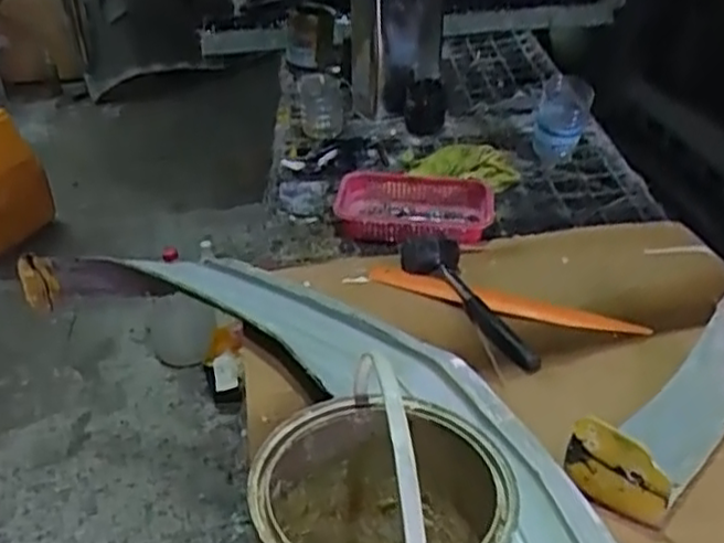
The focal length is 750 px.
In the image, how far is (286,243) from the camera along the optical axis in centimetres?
112.3

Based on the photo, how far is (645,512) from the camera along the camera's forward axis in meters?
0.681

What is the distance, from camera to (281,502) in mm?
541

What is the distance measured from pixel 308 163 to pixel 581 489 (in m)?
0.801

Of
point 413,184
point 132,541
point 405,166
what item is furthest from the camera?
point 132,541

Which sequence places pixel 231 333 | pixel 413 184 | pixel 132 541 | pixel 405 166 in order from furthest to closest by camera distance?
pixel 231 333
pixel 132 541
pixel 405 166
pixel 413 184

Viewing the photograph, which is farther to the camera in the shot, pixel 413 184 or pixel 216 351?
pixel 216 351

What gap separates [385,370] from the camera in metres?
0.439

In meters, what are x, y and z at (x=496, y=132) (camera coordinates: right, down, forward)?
(0.254, -0.263, 1.440)

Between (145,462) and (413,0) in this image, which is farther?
(145,462)

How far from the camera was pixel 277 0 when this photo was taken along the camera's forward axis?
2.140m

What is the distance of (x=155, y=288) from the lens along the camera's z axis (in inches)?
40.95

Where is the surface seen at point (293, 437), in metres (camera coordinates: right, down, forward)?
(-0.046, 0.111, 0.503)

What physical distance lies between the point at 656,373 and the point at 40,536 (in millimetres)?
1272

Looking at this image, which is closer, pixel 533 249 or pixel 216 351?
pixel 533 249

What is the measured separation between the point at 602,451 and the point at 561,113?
754 mm

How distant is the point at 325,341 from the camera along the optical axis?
858mm

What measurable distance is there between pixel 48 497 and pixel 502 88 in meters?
1.347

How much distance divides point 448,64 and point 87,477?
1293 mm

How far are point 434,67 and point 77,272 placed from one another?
0.825 metres

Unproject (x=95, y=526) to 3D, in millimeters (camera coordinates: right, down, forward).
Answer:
(-557, 534, 1554)

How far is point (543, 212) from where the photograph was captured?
1220 mm

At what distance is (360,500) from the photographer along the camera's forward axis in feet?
1.938
